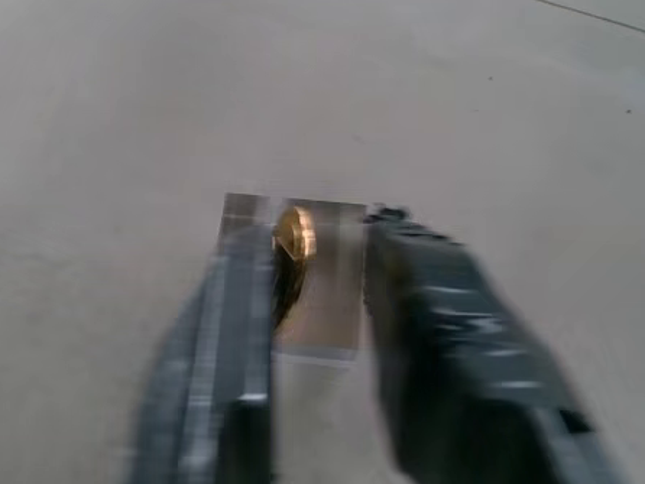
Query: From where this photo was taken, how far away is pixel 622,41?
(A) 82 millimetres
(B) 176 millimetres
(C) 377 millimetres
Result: B
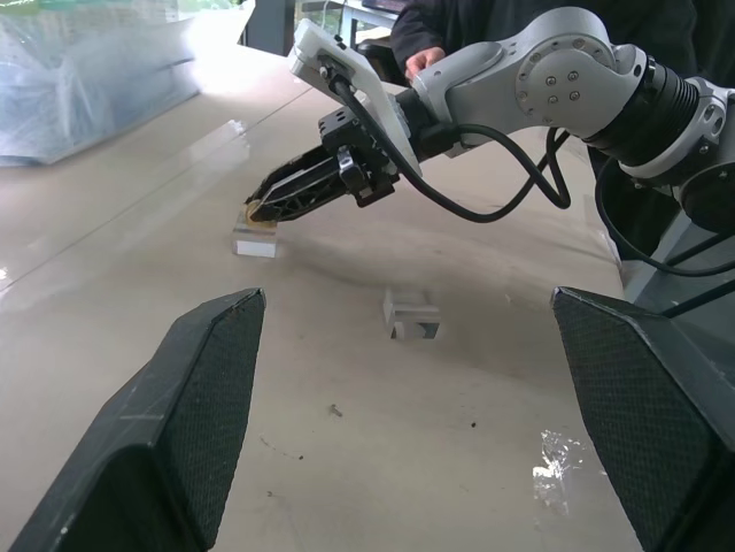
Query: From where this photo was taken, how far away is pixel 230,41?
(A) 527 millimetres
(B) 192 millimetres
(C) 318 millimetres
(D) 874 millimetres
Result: A
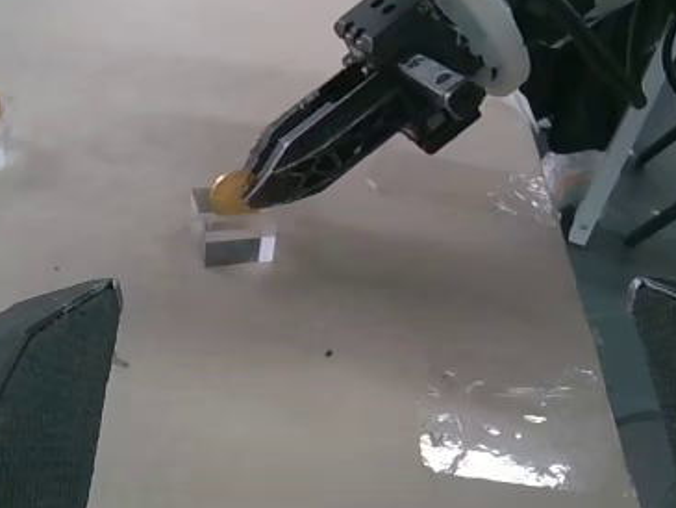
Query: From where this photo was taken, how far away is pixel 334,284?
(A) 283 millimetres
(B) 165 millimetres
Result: A
